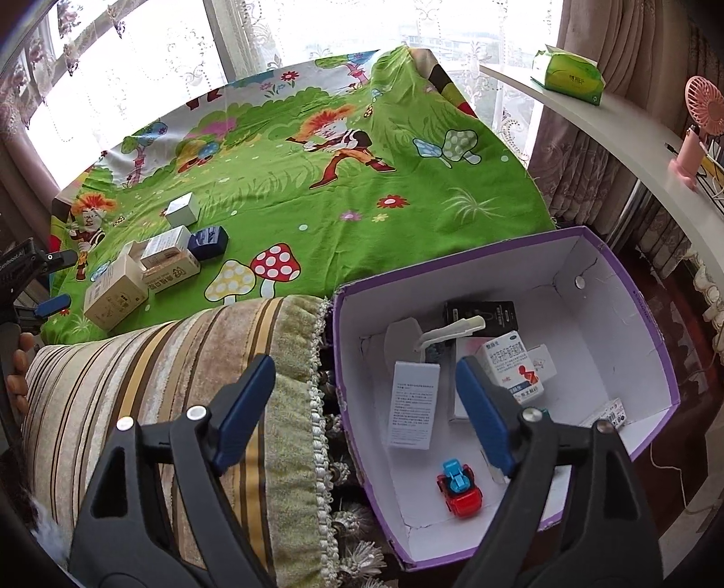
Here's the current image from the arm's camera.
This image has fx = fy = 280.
Prompt: Tell me the distance from the camera to the toy car @ x=459, y=489.
A: 4.4 cm
B: 19.3 cm
C: 40.5 cm
D: 9.2 cm
Response: B

Prompt: Taking depth into account, what's the distance between the purple bin @ x=588, y=281 and the medicine box @ x=516, y=362?
A: 5.2 cm
B: 2.9 cm
C: 9.4 cm
D: 16.8 cm
Response: D

Prompt: Identify whichever of the white box @ x=414, y=403 and the striped cushion @ x=159, y=362 lies farther from the camera.
A: the striped cushion
B: the white box
Response: B

Prompt: Camera-to-medicine box @ x=516, y=362 range?
A: 3.3 cm
B: 11.7 cm
C: 21.8 cm
D: 6.2 cm
Response: C

